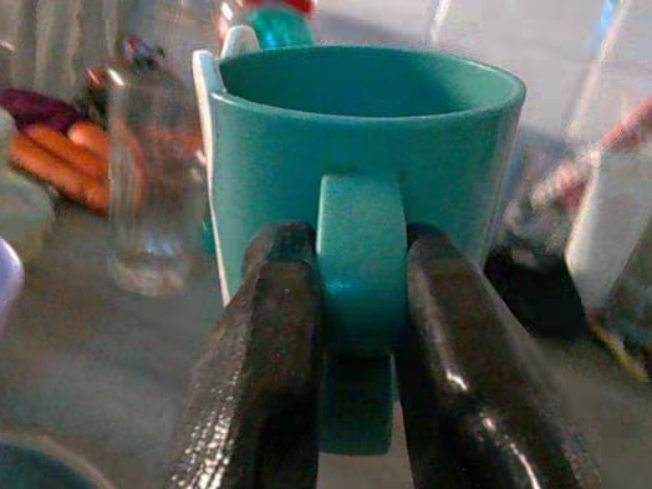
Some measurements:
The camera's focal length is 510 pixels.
<question>Is it the case that the surface at (251, 337) lies farther from the camera than the surface at (127, 449)?</question>
<answer>No</answer>
<question>What's the depth of the surface at (622, 154) in this frame?</question>
<answer>Approximately 0.485 m</answer>
<question>Please determine how far apart the surface at (251, 337) and the surface at (574, 181) are.</question>
<answer>Approximately 0.524 m</answer>
